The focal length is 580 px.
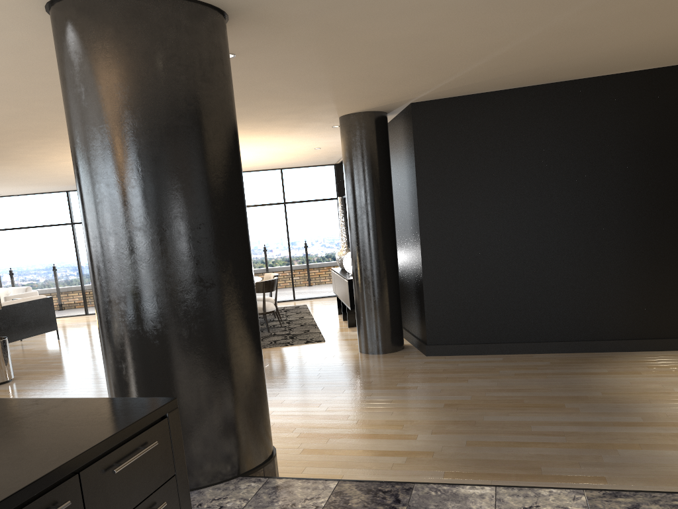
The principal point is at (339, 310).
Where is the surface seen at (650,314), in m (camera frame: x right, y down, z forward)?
(3.13, 0.04, 5.88)

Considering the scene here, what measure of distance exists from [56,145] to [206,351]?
5.02 meters

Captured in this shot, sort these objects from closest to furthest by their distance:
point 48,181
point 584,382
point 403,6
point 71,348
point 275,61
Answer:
point 403,6, point 275,61, point 584,382, point 71,348, point 48,181

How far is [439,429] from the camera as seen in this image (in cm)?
431

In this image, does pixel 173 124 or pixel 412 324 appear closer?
pixel 173 124

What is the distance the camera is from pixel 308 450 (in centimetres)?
414

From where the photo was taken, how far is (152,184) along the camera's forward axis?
2.91 metres

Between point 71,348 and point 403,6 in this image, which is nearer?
point 403,6

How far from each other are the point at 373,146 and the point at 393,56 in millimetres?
2168

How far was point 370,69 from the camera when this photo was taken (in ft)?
15.2

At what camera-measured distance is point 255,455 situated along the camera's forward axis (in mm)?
3358

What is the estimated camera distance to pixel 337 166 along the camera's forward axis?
11933 millimetres

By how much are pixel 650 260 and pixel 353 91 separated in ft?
11.0

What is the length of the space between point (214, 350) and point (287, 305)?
28.1ft

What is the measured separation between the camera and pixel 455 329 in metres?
6.42

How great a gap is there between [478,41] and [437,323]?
3108 millimetres

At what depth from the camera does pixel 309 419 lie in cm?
480

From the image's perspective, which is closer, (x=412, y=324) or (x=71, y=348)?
(x=412, y=324)

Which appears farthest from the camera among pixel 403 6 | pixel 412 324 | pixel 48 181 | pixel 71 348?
pixel 48 181

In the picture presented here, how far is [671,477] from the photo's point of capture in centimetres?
328

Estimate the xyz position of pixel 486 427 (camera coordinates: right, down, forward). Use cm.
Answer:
(108, 85, 427)

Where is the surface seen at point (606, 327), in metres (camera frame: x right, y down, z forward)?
(2.75, 0.18, 6.01)

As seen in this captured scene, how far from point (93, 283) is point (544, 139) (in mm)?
4652
